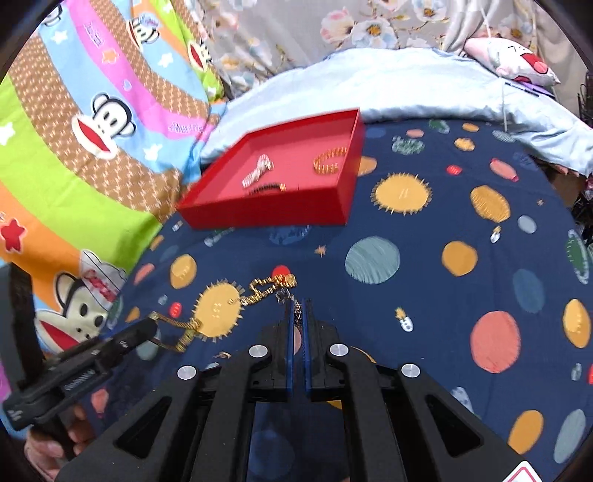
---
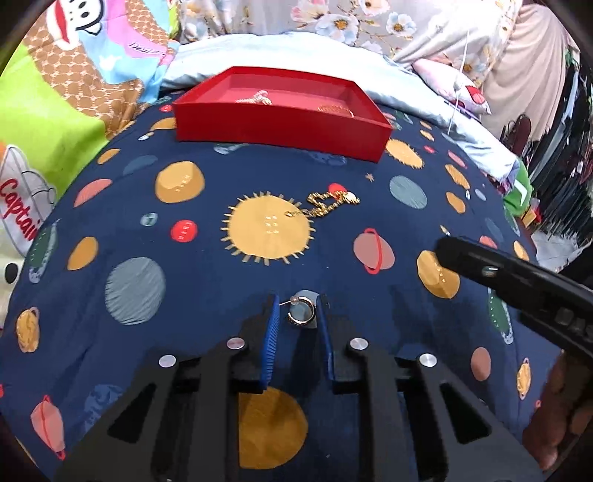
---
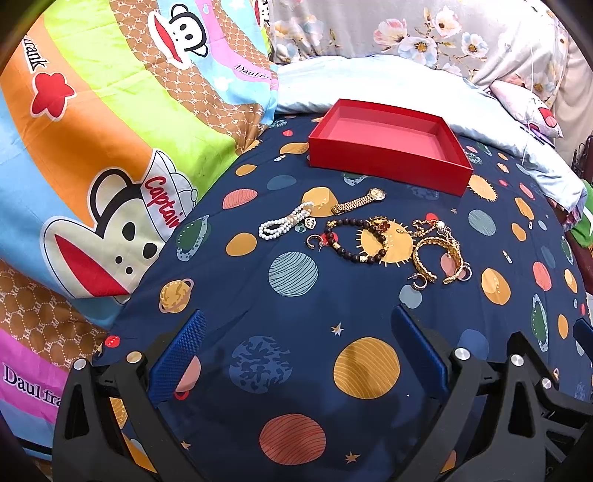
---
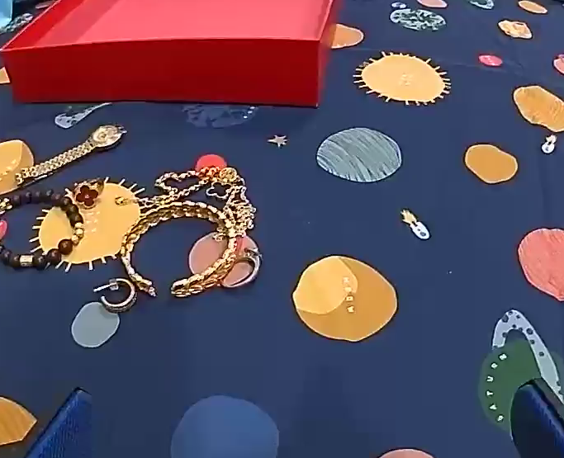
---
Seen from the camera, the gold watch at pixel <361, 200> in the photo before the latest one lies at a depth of 27.6 cm.
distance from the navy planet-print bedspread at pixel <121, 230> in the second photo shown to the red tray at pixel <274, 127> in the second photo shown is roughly 17.4 cm
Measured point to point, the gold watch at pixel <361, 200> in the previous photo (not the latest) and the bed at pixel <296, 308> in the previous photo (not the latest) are 15.9 cm apart.
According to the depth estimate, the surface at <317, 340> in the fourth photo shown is 21.7 cm from the camera.
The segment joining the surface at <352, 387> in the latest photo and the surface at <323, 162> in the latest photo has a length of 14.0 cm.
